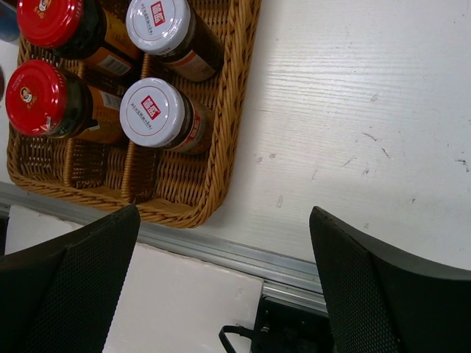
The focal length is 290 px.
The remaining forward travel before the fingers are even with the wicker tray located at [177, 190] is 13.2 centimetres.
Seen from the wrist camera, the wicker tray is offset from the fingertips by 6.6 centimetres to the left.
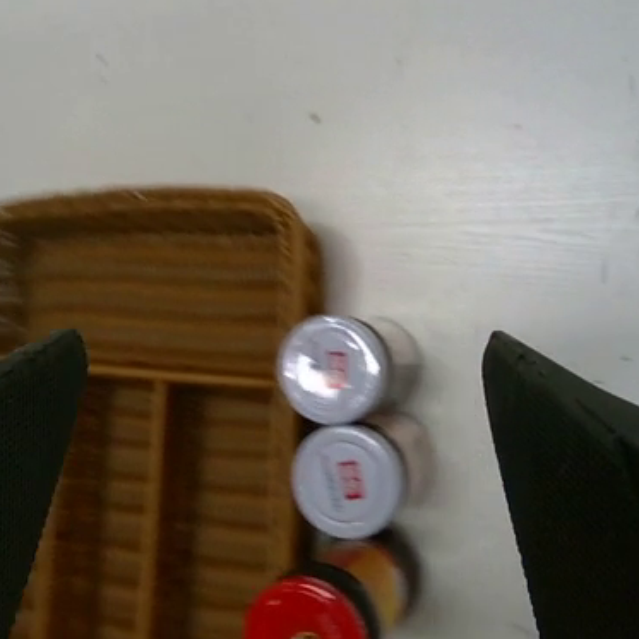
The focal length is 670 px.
The remaining forward travel before the fingers are even with the brown wicker tray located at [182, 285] is 24.1 centimetres.
Seen from the wrist camera, the grey-lidded jar located at [341, 367] is offset from the fingertips by 2.3 centimetres to the right.
